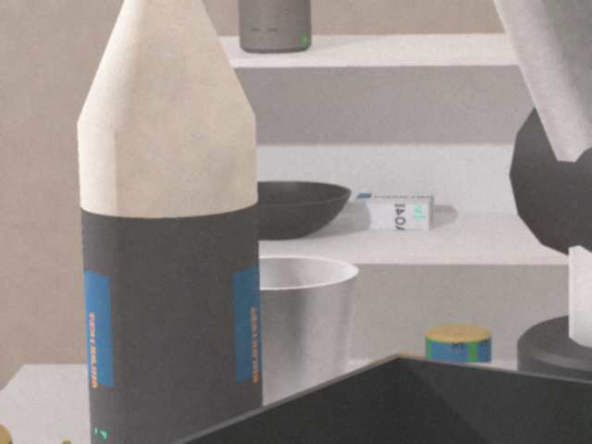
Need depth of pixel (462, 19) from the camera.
~4.77 meters.

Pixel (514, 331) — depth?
~2.48 meters.

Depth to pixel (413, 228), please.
~2.36 meters.

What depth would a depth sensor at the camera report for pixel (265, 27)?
~2.23 meters.

